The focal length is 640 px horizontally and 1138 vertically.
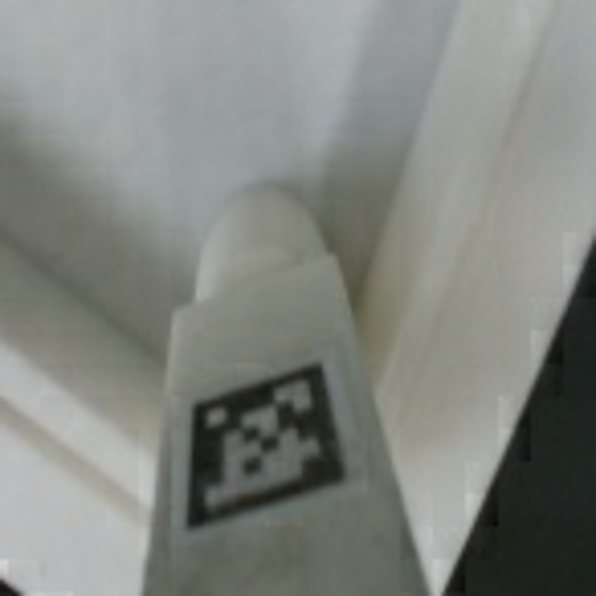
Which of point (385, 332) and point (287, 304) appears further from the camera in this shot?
point (385, 332)

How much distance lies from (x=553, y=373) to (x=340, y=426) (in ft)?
0.318

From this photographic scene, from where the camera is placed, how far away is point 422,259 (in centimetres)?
12.2

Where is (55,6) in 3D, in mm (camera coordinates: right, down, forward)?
(-51, -34, 132)

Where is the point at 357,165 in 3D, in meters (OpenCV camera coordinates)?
(0.013, -0.016, 0.144)

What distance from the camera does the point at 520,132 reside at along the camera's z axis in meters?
0.118

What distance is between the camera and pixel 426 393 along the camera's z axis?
12.8cm

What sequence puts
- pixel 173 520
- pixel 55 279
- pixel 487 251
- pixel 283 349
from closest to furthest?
1. pixel 173 520
2. pixel 283 349
3. pixel 487 251
4. pixel 55 279

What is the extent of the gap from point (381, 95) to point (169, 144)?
0.152 feet

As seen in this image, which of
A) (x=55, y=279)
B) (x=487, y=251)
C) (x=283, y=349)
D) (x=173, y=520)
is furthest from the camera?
(x=55, y=279)

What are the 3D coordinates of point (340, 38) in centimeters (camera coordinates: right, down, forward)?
(0.9, -3.1, 13.8)

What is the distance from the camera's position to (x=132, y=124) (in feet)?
0.454

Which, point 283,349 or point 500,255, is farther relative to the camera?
point 500,255

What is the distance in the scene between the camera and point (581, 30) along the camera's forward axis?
0.376ft

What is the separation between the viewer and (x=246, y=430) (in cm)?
8.6

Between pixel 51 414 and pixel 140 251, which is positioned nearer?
pixel 51 414

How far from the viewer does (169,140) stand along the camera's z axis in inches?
5.50

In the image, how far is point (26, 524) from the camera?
5.08 inches

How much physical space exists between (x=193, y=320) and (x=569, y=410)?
101 millimetres

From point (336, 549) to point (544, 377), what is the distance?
0.109 m

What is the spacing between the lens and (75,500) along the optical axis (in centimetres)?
12.9

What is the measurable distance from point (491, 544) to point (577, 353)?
0.035 meters

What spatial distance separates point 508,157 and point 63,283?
9.5cm
